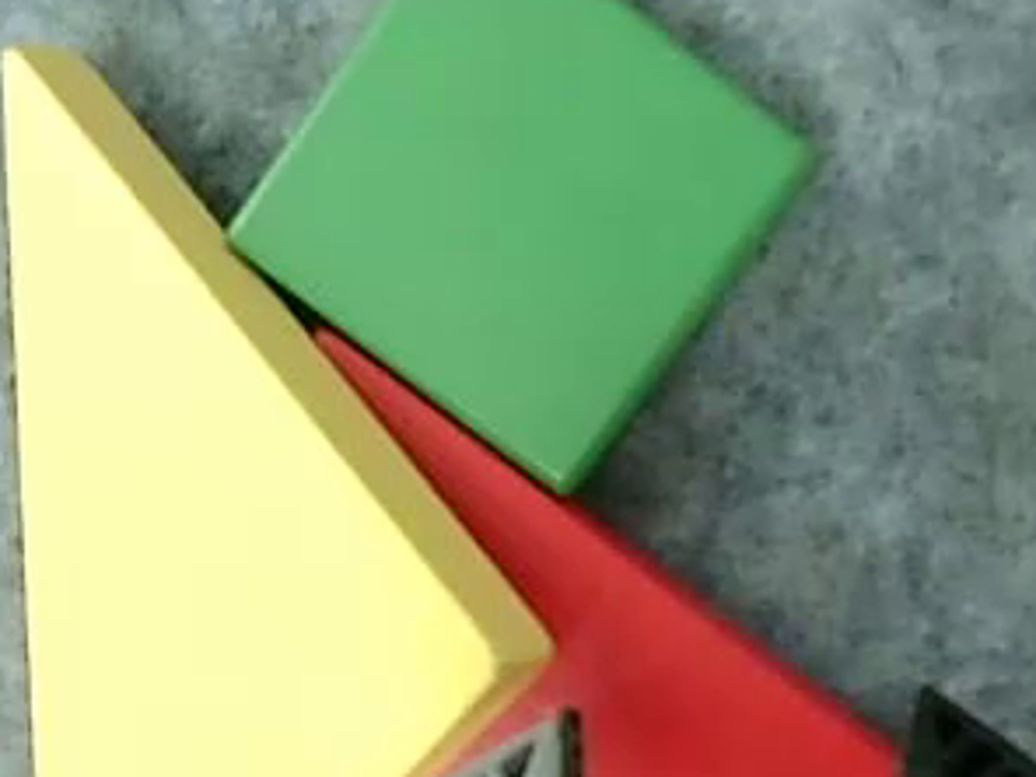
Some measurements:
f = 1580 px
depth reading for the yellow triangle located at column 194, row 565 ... 5.1 inches
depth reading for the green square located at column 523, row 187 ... 5.0 inches
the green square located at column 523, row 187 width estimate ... 1.4 inches
